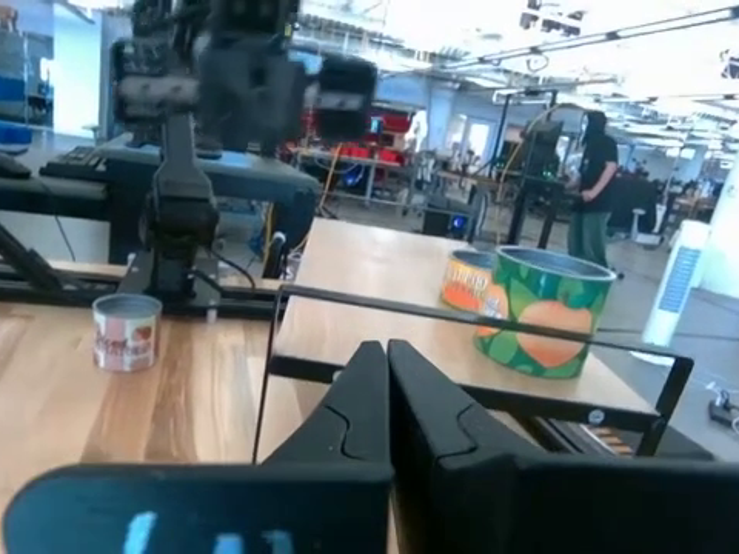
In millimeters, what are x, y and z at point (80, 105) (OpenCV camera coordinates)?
(-2440, -1454, 3959)

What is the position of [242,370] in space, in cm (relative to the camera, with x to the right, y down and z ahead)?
(-13.6, 9.9, 51.6)

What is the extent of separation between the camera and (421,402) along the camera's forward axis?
2.97 inches

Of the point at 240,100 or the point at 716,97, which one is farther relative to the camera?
the point at 716,97

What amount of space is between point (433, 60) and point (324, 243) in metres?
4.757

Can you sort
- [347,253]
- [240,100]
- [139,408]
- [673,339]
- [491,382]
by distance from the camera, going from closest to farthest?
1. [491,382]
2. [240,100]
3. [139,408]
4. [347,253]
5. [673,339]

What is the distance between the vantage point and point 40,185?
907 millimetres

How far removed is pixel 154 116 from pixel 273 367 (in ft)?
0.698

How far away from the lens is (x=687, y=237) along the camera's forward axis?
3470 millimetres

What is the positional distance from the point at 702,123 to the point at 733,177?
0.565m

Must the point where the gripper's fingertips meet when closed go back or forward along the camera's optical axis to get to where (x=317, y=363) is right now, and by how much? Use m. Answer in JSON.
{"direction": "forward", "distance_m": 0.132}

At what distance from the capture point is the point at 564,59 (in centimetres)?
477.9

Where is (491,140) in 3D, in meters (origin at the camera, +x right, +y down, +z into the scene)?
(1.147, -1.293, 4.805)

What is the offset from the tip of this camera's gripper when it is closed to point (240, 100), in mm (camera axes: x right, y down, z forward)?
(-88, -138, 217)

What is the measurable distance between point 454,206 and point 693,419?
104.67 inches

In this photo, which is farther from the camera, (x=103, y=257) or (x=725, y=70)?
(x=725, y=70)

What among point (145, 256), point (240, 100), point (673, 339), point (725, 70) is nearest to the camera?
point (240, 100)

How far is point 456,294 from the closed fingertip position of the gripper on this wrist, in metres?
0.268

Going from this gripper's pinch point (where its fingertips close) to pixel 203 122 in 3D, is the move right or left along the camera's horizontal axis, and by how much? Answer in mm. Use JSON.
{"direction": "left", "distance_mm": 116}

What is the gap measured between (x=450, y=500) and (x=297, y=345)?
0.199m

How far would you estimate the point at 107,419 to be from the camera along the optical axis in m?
0.389

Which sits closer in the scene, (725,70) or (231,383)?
(231,383)

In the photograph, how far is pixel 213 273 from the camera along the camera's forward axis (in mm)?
659

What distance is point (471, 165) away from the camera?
483.0 cm

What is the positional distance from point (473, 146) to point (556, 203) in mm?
934

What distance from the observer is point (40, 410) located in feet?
1.251

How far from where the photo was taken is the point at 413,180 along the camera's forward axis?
4839mm
